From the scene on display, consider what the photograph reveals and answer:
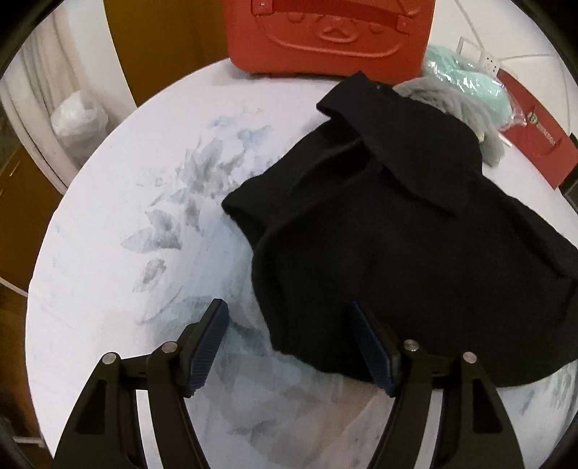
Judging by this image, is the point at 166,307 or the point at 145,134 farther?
the point at 145,134

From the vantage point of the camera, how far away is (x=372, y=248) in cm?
12.5

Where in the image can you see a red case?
[329, 33]

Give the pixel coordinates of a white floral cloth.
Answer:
(143, 224)

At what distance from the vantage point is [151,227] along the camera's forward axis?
0.144m

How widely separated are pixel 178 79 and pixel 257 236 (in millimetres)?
638

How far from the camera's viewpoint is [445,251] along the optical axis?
12.0cm

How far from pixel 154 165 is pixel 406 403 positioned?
24.0cm

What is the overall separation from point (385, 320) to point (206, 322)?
9.2 cm

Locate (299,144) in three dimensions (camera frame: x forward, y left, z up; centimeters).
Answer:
(17.4, -1.0, 8.5)

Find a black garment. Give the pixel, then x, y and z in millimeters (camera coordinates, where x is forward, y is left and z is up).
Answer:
[390, 224], at (130, -65, 13)

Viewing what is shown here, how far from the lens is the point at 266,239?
0.125 meters

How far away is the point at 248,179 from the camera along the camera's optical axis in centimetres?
15.9

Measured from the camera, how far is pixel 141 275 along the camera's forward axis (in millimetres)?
127

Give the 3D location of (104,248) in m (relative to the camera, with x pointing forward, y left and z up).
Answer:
(0.136, 0.148, -0.003)

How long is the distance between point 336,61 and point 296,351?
1.067 feet

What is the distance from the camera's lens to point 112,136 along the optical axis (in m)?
0.213

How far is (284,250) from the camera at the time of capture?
0.125 metres

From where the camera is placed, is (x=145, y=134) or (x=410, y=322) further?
(x=145, y=134)

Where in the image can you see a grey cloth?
(466,105)

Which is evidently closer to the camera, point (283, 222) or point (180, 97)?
point (283, 222)
